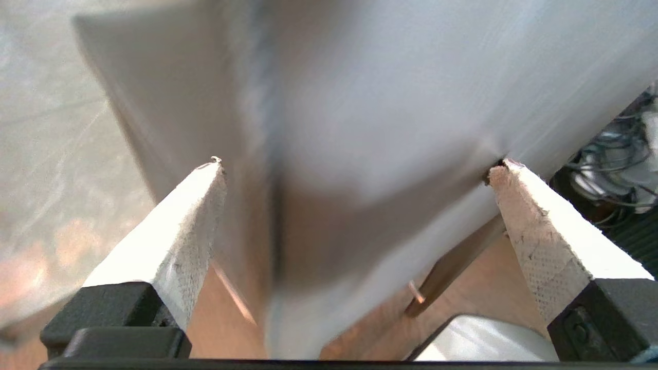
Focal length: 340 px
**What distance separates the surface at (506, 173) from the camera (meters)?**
~0.122 meters

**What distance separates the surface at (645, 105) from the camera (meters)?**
~0.686 meters

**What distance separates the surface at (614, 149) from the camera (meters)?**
~0.688 meters

